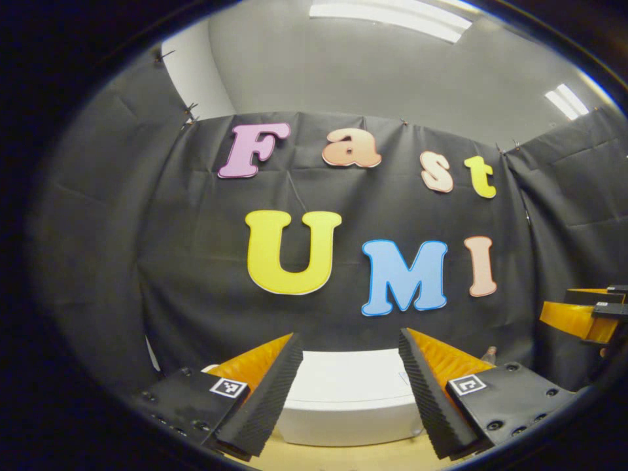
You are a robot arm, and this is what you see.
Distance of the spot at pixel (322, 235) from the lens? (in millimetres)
726 mm
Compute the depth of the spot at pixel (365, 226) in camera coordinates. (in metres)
0.745 m
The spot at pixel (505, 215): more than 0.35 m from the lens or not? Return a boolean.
True
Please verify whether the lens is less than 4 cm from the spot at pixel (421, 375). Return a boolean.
False
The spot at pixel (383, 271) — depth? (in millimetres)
704 mm
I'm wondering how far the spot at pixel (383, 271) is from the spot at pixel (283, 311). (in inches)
15.1 in
